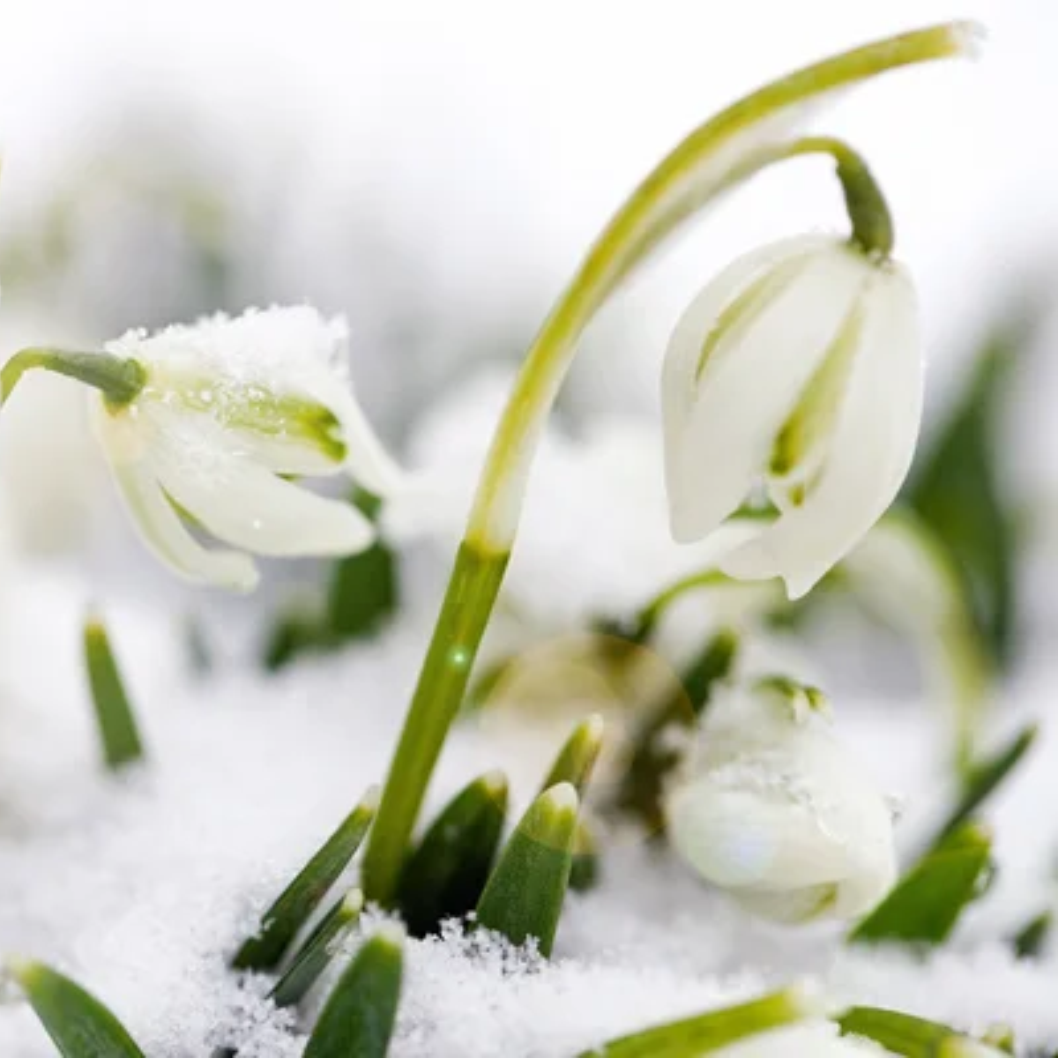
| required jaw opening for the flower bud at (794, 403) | 1.5cm. |
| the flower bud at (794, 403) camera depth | 14.6cm. |
